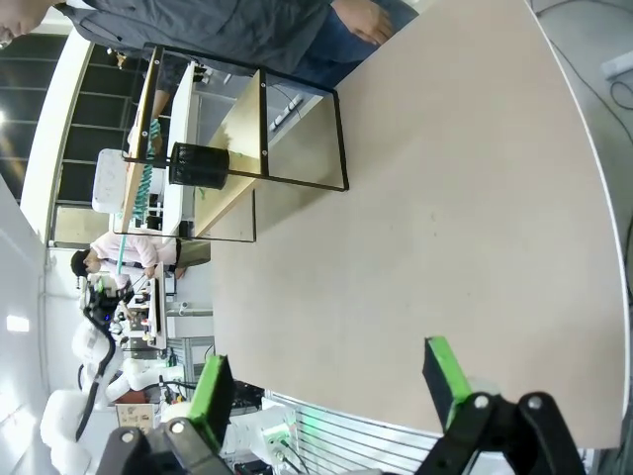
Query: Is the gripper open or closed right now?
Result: It is open.
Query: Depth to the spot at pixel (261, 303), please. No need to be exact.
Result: approx. 3 ft
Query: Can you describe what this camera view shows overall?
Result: The view is turned on its side and shows a large, mostly bare beige tabletop with a small black-framed rack with wooden boards near one edge, holding a black container. Two black gripper fingers with green pads reach in from the bottom of the picture. People, white robot arms and other equipment can be seen around the table in a bright indoor workspace.
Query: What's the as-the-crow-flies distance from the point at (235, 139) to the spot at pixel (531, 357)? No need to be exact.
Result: approx. 2 ft
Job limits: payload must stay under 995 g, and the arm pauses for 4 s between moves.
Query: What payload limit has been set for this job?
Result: The payload must stay under 995 g.
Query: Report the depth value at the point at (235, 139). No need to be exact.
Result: approx. 2 ft
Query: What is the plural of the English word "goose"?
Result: The plural of "goose" is "geese".
